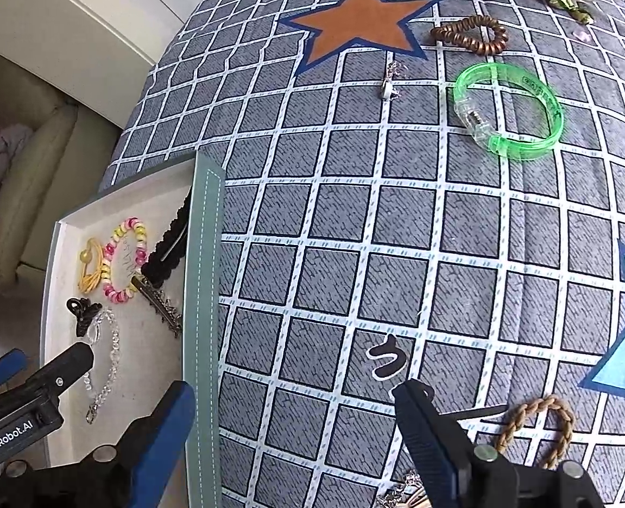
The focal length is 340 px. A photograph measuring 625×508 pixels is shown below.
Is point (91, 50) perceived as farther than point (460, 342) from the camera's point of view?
Yes

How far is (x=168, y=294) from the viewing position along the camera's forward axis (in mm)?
230

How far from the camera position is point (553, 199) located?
160 mm

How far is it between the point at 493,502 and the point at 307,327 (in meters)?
0.151

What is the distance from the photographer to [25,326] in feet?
4.196

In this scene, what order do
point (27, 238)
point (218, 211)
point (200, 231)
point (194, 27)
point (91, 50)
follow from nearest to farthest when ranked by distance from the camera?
point (200, 231), point (218, 211), point (194, 27), point (91, 50), point (27, 238)

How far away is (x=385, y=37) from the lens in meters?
0.236

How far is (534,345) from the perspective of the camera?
0.475ft

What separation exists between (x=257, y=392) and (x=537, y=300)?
17.4cm

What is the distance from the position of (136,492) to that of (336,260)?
16.1cm

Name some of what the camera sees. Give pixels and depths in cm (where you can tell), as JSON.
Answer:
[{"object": "green bangle", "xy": [509, 112]}, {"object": "white tray", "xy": [204, 342], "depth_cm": 19.4}, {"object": "yellow cord tie", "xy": [92, 267]}, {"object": "black hair clip", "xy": [166, 246], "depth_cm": 23.9}, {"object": "brown coil tie", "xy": [470, 35]}, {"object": "clear crystal chain", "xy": [107, 364]}]

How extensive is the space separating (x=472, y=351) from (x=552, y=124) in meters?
0.162

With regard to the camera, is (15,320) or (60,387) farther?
(15,320)

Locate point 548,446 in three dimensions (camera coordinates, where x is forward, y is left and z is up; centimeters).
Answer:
(12.4, -13.1, -9.7)

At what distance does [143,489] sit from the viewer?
0.059m

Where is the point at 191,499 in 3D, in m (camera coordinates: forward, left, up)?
(0.148, 0.071, -0.142)

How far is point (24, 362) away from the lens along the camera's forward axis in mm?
195

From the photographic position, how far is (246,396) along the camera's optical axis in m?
0.192
